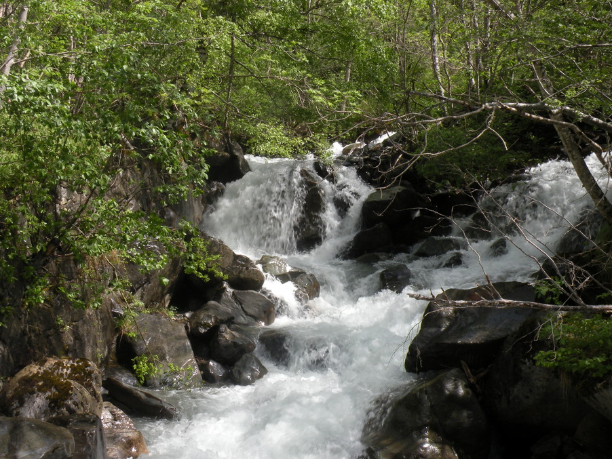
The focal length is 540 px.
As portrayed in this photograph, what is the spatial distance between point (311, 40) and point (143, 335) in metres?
6.51

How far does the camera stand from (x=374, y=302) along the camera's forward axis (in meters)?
10.9

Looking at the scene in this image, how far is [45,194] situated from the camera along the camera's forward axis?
583 centimetres

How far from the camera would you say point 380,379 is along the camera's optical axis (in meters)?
7.68

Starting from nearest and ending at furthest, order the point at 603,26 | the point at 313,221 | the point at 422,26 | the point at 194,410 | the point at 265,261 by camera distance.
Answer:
the point at 603,26 < the point at 194,410 < the point at 422,26 < the point at 265,261 < the point at 313,221

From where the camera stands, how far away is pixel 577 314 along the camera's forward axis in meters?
6.22

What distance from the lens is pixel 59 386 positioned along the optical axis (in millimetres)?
6124

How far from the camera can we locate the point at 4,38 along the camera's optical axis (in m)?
5.63

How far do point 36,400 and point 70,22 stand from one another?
464cm

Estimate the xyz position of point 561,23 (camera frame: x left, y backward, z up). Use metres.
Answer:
(-2.74, -5.75, 2.21)

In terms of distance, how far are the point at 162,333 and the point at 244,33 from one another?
516 centimetres

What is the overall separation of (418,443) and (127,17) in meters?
6.58

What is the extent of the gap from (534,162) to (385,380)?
8.29 metres

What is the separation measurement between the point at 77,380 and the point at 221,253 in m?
5.15

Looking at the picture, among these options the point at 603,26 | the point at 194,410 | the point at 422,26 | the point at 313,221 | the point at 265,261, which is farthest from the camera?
the point at 313,221

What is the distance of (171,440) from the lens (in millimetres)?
6540

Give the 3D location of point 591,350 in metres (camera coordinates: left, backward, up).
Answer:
(-2.95, -5.53, -1.25)

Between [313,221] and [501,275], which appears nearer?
[501,275]

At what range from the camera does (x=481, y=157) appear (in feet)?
39.5

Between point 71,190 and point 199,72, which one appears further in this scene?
point 199,72

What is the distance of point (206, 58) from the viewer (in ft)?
30.3

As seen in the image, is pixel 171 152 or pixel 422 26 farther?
pixel 422 26

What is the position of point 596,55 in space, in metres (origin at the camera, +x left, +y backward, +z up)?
(-3.69, -6.82, 2.22)
